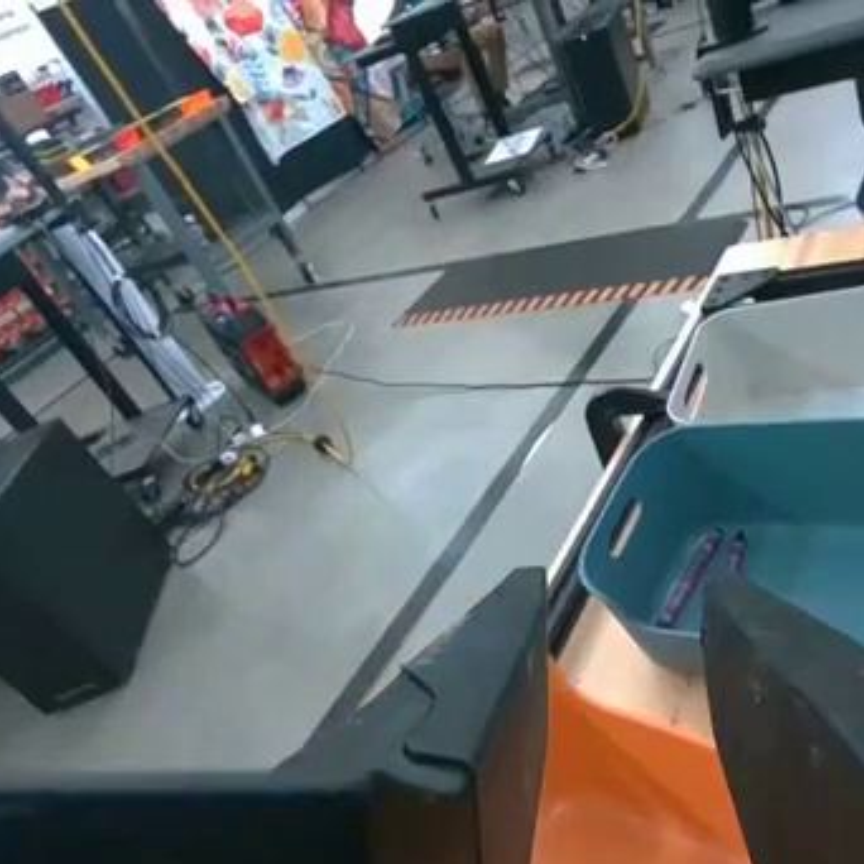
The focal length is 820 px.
forward distance from the fingertips along the gripper's pointing direction to the orange bin @ [637, 837] - 8.4 inches
shift to point the fingers at the orange bin @ [637, 837] - 1.2 inches right and 9.9 inches down
remaining TCP advance to the teal bin @ [852, 496] - 14.0 inches
